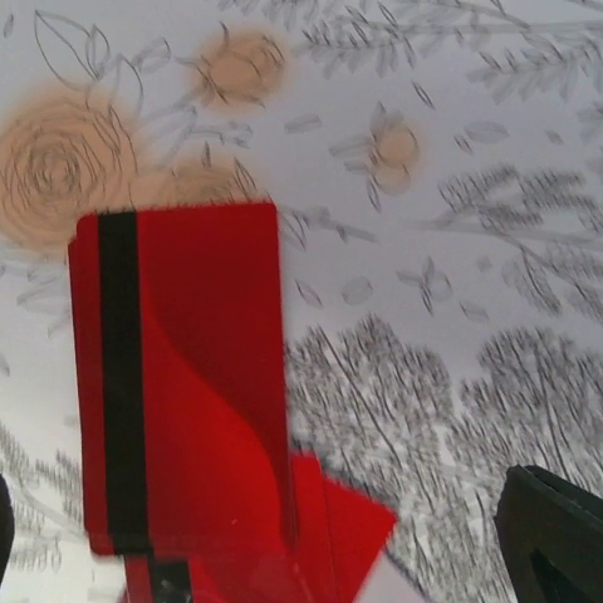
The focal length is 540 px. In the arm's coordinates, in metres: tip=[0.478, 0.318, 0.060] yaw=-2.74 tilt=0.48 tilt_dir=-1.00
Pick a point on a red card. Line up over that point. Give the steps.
Red card: at (173, 269)
Going straight down, the gripper lands at: (276, 445)
Offset right in the picture ≈ -0.026 m
Offset up in the picture ≈ 0.046 m
Picture right, in the arm's axes = (cos(yaw), sin(yaw)) = (cos(-2.74), sin(-2.74)) = (-0.920, -0.391)
Picture up, in the arm's axes = (-sin(yaw), cos(yaw)) = (0.391, -0.920)
Move = offset right * picture right + offset up * picture up = -0.026 * (-0.920, -0.391) + 0.046 * (0.391, -0.920) = (0.042, -0.032) m
New position = tip + move = (0.478, 0.318) + (0.042, -0.032) = (0.520, 0.286) m
Distance to move = sqrt(0.042^2 + (-0.032)^2) = 0.053 m
Lined up before the move (within 0.02 m)? 0.053 >= 0.02, so no
